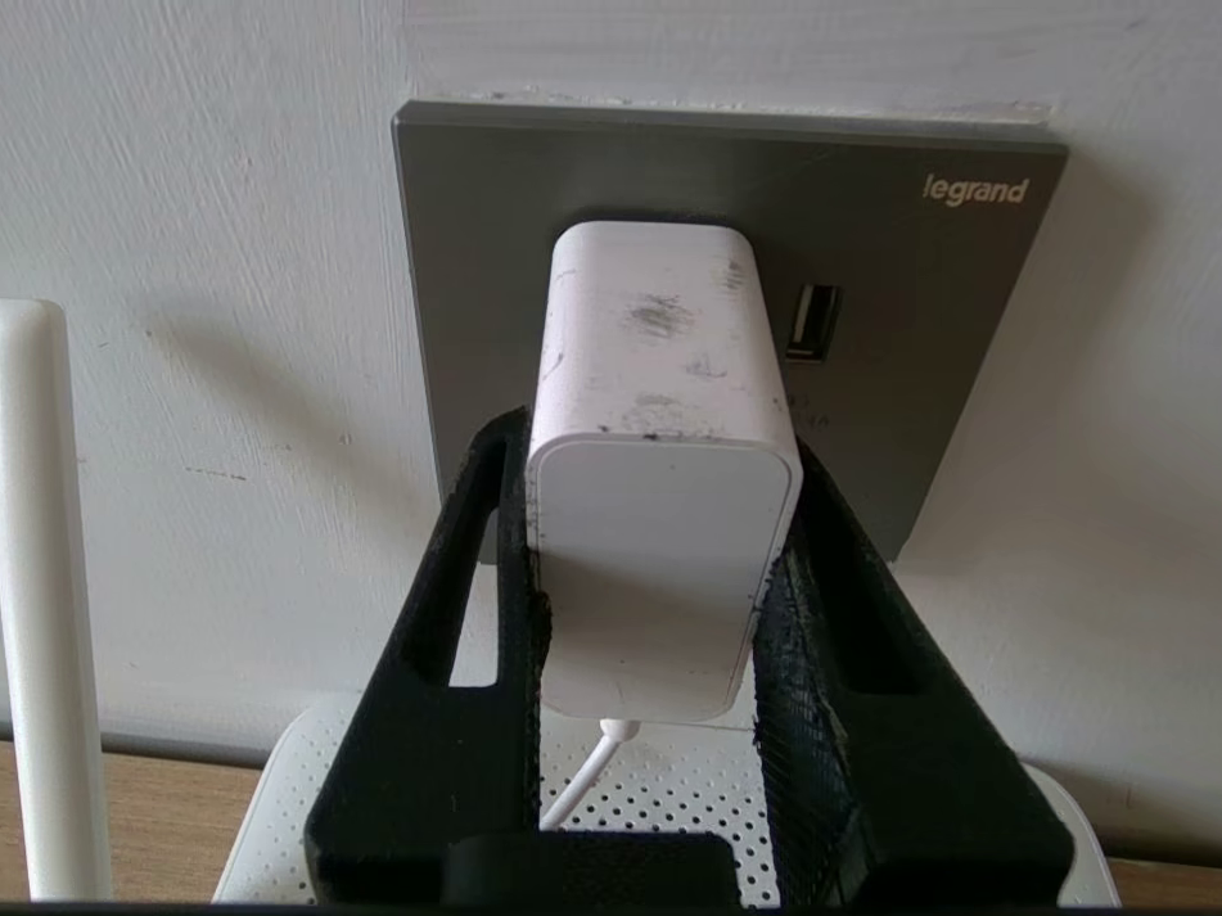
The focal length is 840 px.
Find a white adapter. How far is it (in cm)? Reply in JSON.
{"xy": [657, 513], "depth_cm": 9.7}
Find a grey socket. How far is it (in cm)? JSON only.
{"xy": [898, 323], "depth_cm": 13.5}
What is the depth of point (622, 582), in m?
0.105
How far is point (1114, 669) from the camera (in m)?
0.217
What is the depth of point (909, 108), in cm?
12.4
